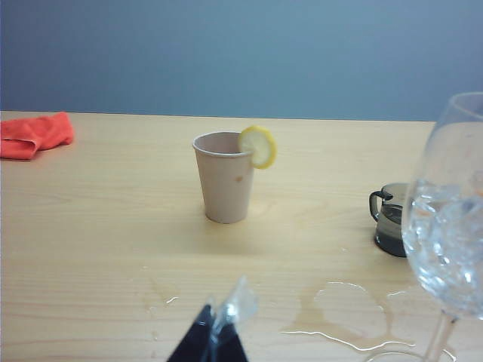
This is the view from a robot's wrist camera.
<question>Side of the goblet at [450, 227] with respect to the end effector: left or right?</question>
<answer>right</answer>
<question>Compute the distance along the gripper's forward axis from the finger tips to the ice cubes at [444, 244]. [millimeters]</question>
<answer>59 millimeters</answer>
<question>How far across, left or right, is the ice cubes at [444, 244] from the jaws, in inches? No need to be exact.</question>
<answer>4 inches right</answer>
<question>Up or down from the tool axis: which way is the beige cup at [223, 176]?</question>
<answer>down</answer>
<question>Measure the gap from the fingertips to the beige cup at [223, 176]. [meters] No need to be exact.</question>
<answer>0.28 meters</answer>
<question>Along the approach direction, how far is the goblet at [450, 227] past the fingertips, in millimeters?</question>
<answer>61 millimeters</answer>
